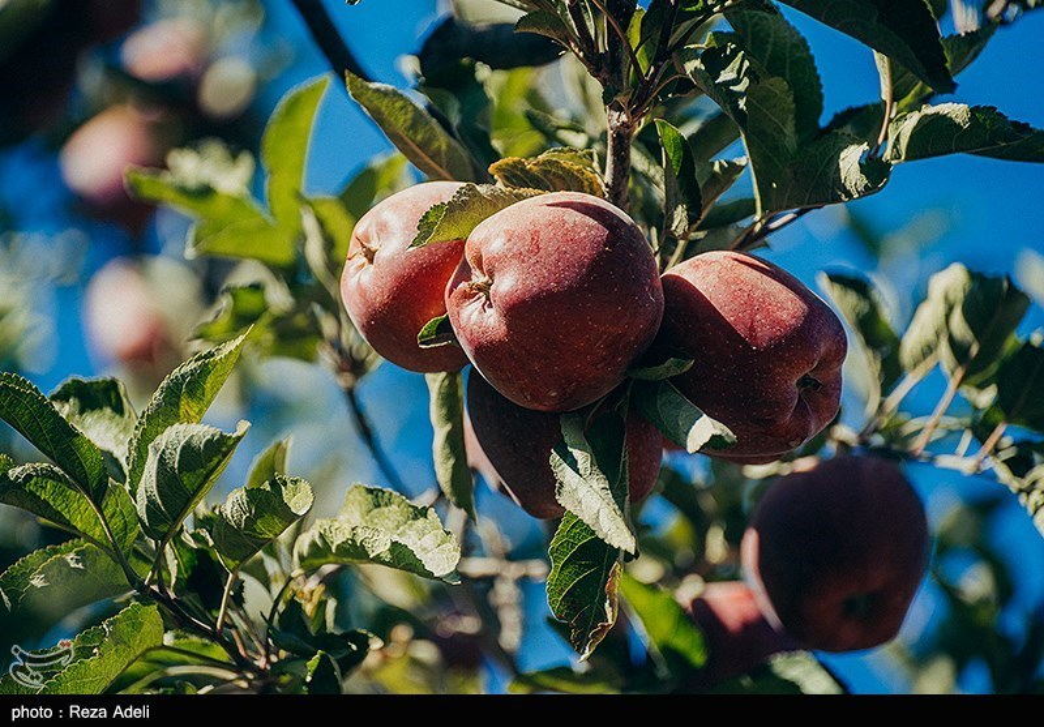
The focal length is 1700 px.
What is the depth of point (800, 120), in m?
0.606
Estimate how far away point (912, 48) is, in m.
0.532
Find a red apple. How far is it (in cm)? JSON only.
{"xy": [556, 299], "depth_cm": 54.8}
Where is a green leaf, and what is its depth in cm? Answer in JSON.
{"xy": [781, 136], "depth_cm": 59.6}
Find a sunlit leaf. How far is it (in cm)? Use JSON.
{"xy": [381, 535], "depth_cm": 57.6}
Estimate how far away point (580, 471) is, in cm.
55.1
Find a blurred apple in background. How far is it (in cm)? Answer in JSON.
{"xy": [112, 161], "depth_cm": 114.3}
